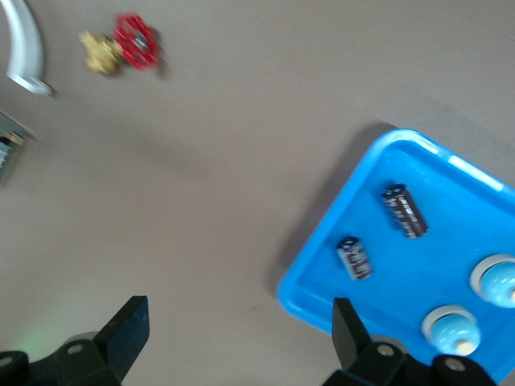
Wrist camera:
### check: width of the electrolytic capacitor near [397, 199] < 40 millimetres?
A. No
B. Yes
B.

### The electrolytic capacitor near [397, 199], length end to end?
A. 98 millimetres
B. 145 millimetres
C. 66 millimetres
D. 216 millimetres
C.

